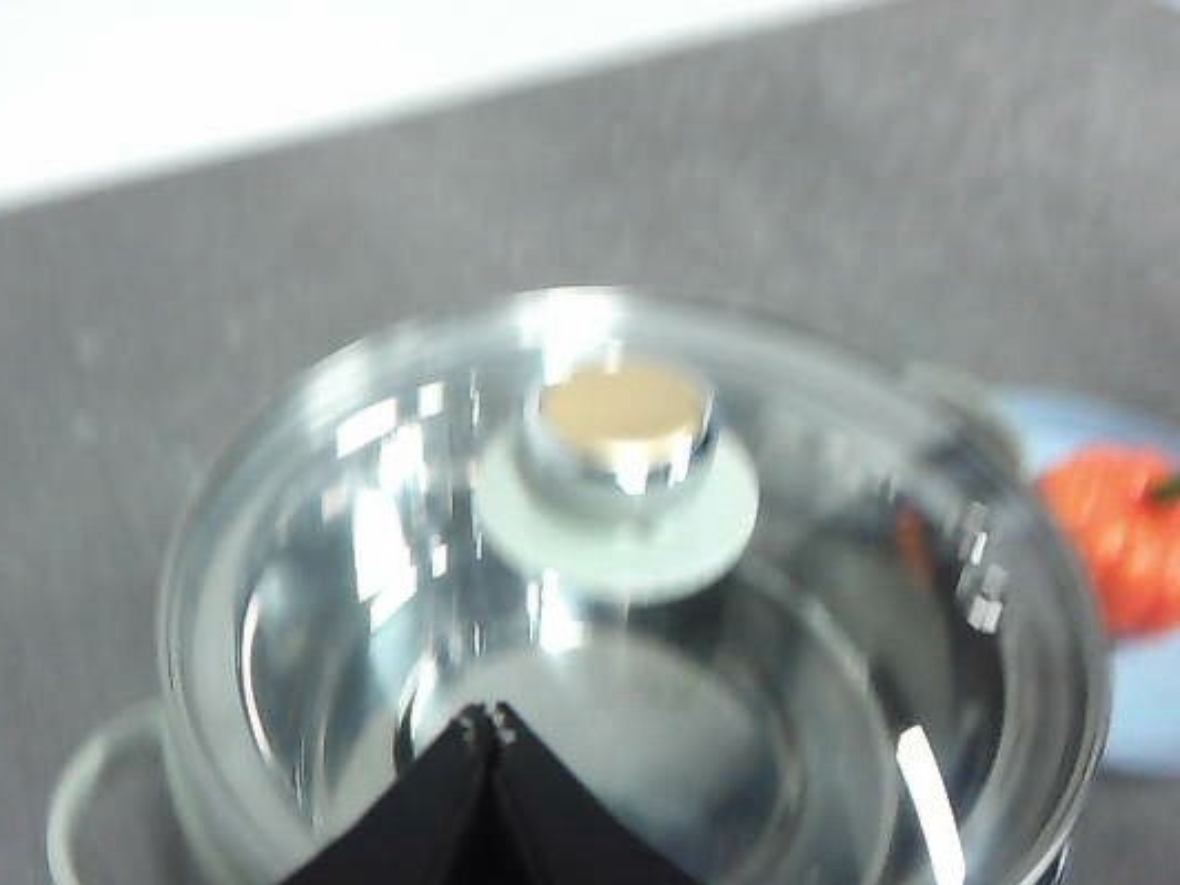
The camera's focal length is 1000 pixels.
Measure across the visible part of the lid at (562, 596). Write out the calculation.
Actual span ~ 24.0 cm
Opposite edges: (169, 567), (1098, 636)
Apparent span = sqrt((1098 - 169)**2 + (636 - 567)**2) = 932 px
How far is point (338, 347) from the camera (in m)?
0.562
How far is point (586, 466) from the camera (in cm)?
22.1
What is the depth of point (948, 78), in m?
0.755
